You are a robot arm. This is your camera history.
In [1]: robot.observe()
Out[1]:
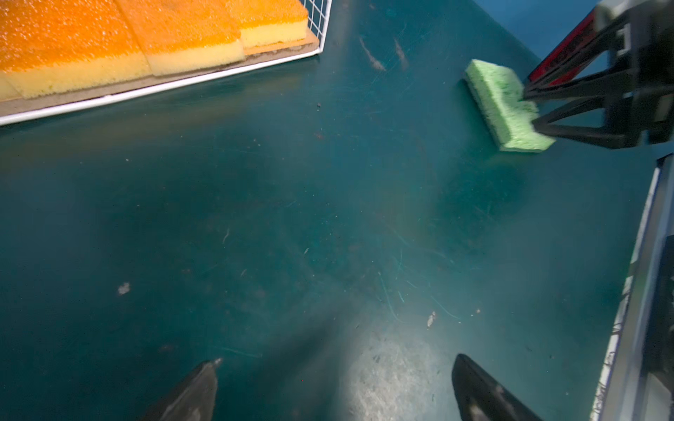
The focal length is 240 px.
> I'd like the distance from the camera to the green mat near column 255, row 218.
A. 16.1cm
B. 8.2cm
A. 16.1cm
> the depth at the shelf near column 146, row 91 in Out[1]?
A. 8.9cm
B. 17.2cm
B. 17.2cm
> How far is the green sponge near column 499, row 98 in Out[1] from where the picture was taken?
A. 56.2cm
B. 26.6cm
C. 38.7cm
B. 26.6cm
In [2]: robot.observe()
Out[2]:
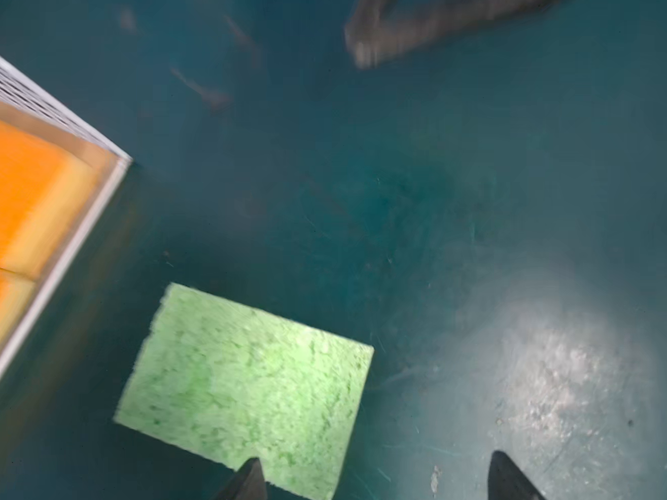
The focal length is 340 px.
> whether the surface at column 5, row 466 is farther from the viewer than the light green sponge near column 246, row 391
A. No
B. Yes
B. Yes
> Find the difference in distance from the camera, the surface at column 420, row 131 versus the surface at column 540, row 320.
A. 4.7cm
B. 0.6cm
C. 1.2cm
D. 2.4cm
A. 4.7cm
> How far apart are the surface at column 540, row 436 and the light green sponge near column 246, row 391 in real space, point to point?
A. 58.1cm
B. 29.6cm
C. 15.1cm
C. 15.1cm
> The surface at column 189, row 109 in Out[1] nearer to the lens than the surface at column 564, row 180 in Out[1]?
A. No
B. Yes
B. Yes
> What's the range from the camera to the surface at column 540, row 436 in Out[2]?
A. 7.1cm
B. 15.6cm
B. 15.6cm
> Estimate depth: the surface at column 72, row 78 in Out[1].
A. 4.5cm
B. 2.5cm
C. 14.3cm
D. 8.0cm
C. 14.3cm
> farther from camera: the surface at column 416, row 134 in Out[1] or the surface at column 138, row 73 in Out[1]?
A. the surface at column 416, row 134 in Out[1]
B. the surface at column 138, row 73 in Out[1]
A. the surface at column 416, row 134 in Out[1]
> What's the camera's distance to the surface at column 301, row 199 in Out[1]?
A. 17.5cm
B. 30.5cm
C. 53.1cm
A. 17.5cm
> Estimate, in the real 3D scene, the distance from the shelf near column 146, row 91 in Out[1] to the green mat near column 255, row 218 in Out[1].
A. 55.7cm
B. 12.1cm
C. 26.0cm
B. 12.1cm
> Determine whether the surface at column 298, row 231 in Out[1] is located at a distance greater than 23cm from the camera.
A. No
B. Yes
A. No
